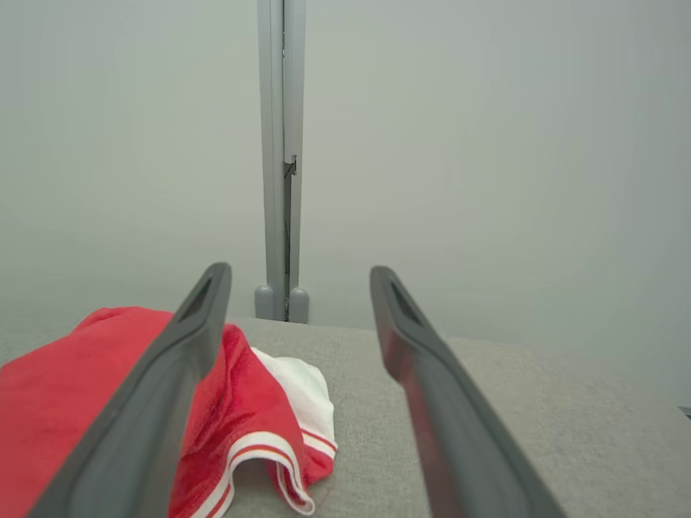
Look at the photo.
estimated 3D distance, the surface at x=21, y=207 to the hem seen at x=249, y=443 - 76.0 cm
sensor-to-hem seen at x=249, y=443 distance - 19.4 cm
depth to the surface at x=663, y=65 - 49.3 cm
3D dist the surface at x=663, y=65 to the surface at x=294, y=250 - 60.0 cm
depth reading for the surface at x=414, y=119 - 53.7 cm
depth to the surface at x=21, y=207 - 61.9 cm
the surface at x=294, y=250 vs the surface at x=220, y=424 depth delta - 42.6 cm
